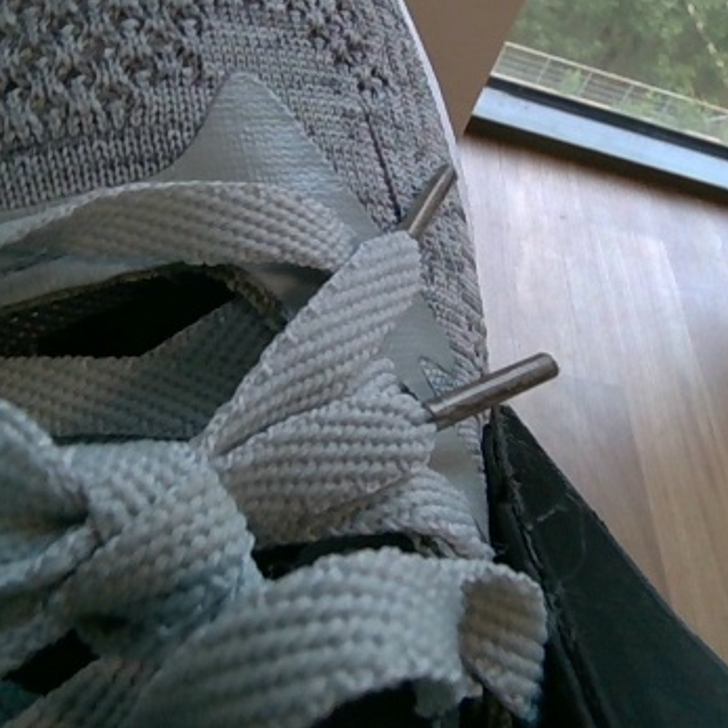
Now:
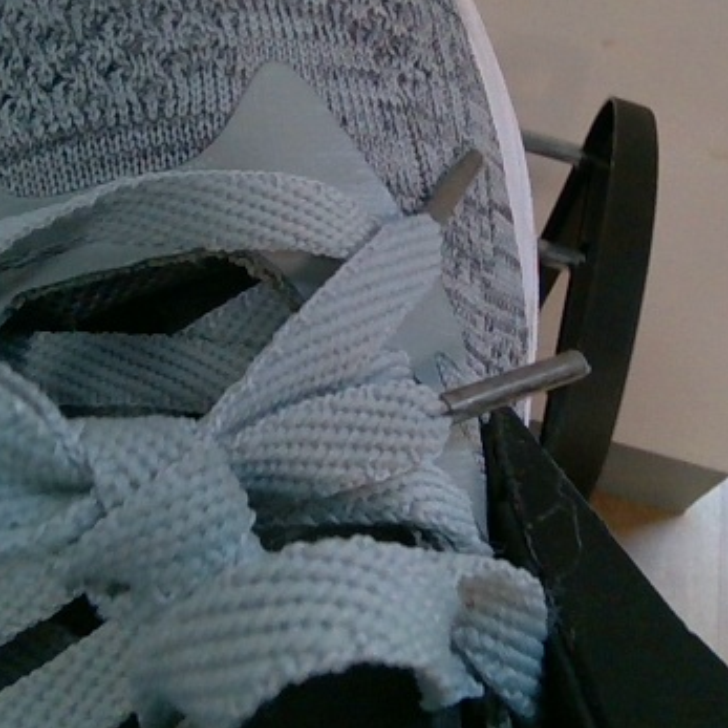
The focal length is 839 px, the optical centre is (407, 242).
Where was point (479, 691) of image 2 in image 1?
on the gripper
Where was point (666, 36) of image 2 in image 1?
out of view
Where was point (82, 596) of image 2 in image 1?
on the gripper
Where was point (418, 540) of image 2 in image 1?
on the gripper
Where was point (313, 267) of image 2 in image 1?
moved
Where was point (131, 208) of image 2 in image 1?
moved
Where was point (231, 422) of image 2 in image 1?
moved
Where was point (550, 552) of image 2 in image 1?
on the gripper
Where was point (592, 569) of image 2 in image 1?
on the gripper
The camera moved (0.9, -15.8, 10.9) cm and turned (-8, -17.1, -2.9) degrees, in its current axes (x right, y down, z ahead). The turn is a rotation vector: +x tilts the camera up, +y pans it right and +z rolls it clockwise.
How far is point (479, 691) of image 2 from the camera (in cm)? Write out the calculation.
Same point in image 1: it moves with the camera, so can't triangulate
Depth by eye ≈ 6.1 cm
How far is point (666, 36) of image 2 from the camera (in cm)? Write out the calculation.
Same point in image 1: out of view, so can't triangulate
Depth by eye ≈ 38.4 cm
